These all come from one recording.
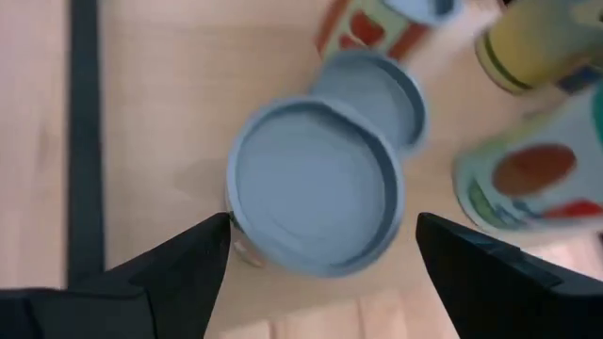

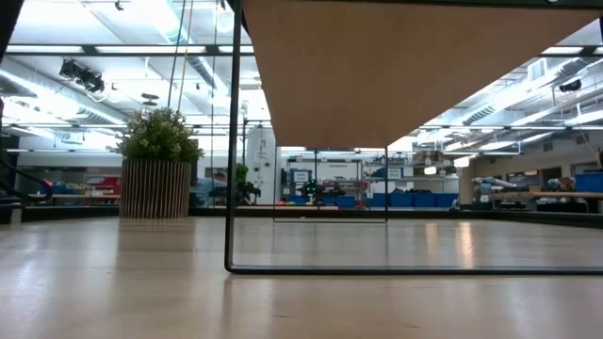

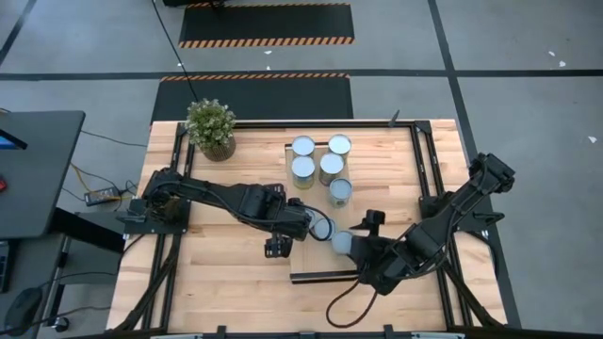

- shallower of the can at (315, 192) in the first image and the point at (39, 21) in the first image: The can at (315, 192) in the first image.
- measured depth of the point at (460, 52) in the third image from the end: 23.8 centimetres.
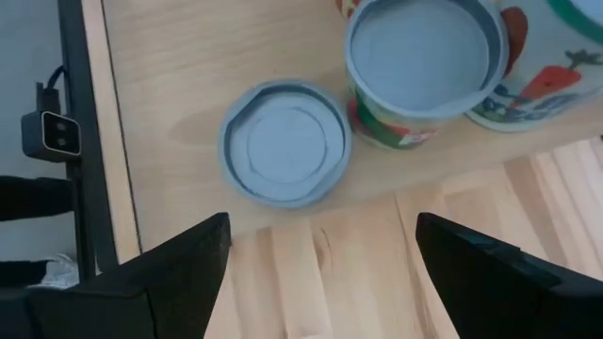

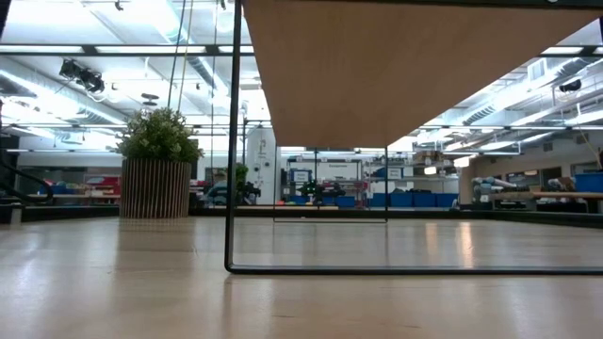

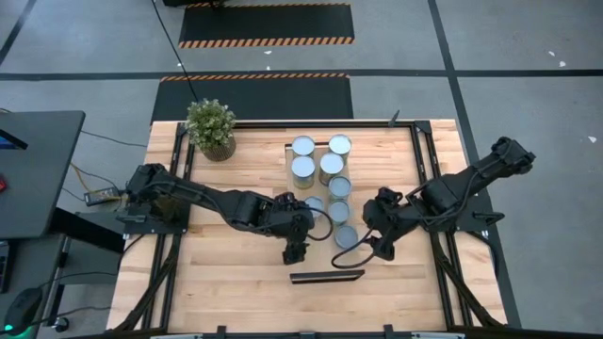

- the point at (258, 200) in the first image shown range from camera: 9.8 centimetres.
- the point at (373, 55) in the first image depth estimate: 16.2 centimetres.
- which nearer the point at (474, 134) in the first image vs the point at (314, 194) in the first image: The point at (314, 194) in the first image.
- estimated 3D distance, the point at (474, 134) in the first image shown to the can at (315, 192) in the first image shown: 16.5 centimetres.
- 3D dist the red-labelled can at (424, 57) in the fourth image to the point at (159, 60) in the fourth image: 16.3 centimetres.
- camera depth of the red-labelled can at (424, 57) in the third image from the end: 12.8 centimetres.
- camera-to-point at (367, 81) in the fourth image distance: 12.7 centimetres.
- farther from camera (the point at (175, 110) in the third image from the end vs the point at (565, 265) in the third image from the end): The point at (565, 265) in the third image from the end.
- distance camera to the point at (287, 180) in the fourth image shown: 14.9 centimetres.
